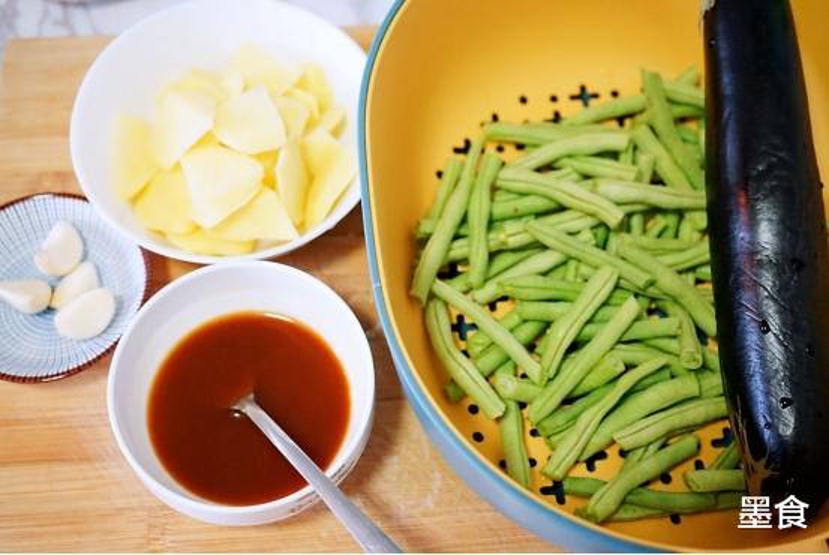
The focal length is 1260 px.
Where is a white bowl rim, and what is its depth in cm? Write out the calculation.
Position in the image: (218, 507)
Opposite edges: (107, 396), (374, 405)
Size in the image = √((374 − 107)² + (405 − 396)²) = 267 px
Physical size ≈ 10.5 cm
Distance from the camera = focal length × physical size / size in the image = 1260 × 10.5 / 267 = 49.6 cm
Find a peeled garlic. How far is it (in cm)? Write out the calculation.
Position in the image: (86, 315)
Opposite edges: (57, 332), (114, 297)
Size in the image = √((114 − 57)² + (332 − 297)²) = 67 px
Physical size ≈ 2.9 cm
Distance from the camera = focal length × physical size / size in the image = 1260 × 2.9 / 67 = 54.5 cm
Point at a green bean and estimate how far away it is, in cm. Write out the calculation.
Position in the image: (445, 227)
Opposite edges: (417, 297), (481, 140)
Size in the image = √((481 − 417)² + (297 − 140)²) = 170 px
Physical size ≈ 7.5 cm
Distance from the camera = focal length × physical size / size in the image = 1260 × 7.5 / 170 = 55.6 cm
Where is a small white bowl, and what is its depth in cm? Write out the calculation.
Position in the image: (209, 306)
Opposite edges: (113, 432), (350, 309)
Size in the image = √((350 − 113)² + (432 − 309)²) = 267 px
Physical size ≈ 11.4 cm
Distance from the camera = focal length × physical size / size in the image = 1260 × 11.4 / 267 = 53.8 cm
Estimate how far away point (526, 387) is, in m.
0.538
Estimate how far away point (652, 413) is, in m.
0.531
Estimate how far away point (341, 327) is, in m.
0.542
